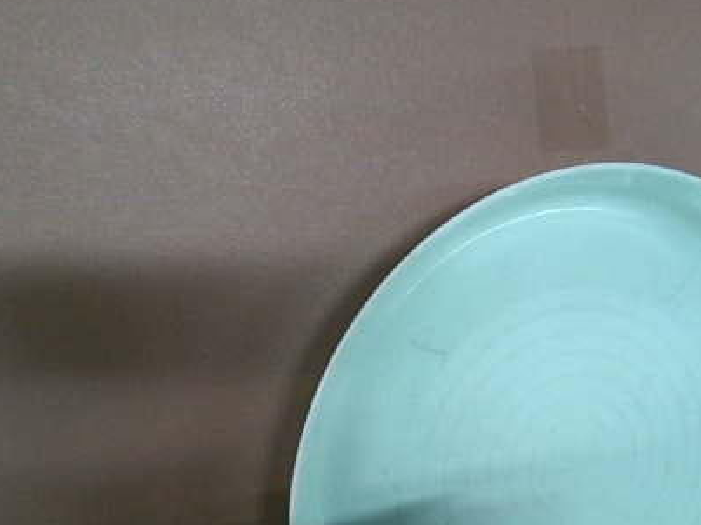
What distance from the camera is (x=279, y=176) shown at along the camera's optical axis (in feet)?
0.57

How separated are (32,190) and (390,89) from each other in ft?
0.30

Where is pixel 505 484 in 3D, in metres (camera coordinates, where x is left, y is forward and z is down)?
(-0.046, 0.195, 0.066)

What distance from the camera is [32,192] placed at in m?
0.16

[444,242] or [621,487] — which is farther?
[621,487]

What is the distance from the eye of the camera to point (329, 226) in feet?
0.59

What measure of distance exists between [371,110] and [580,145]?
64 millimetres

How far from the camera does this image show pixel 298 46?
6.88 inches

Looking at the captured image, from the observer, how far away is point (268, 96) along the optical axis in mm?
173

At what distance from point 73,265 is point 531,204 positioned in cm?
11.9

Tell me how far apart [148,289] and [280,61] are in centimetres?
6.6

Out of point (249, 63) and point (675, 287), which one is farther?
point (675, 287)

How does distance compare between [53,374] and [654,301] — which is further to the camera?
[654,301]

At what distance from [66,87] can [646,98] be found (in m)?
0.16

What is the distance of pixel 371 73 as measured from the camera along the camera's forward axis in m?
0.18

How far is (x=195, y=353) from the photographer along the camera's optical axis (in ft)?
0.56

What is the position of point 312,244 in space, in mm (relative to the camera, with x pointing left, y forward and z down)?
(10, 178, -4)

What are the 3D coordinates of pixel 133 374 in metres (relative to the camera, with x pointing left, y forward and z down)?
(0.054, 0.168, 0.028)

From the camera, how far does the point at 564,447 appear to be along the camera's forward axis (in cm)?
20.0

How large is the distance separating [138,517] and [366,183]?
0.10 metres

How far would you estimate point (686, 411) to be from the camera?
0.692 feet
